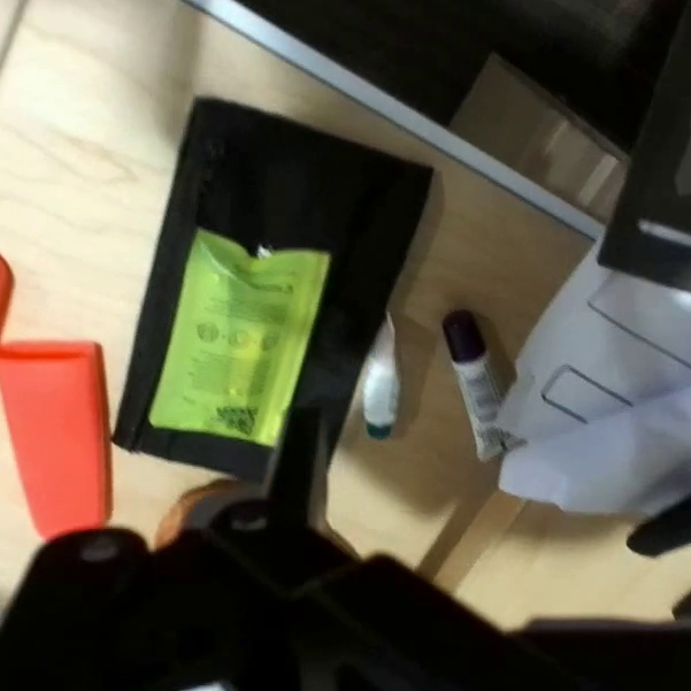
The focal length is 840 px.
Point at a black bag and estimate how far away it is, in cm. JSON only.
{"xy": [316, 183], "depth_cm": 35.1}
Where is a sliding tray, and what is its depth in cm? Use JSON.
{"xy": [62, 159], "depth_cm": 34.8}
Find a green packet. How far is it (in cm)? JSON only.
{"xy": [240, 338], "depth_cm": 37.2}
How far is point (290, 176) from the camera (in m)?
0.348
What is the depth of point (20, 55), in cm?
32.9
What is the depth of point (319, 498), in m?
0.134
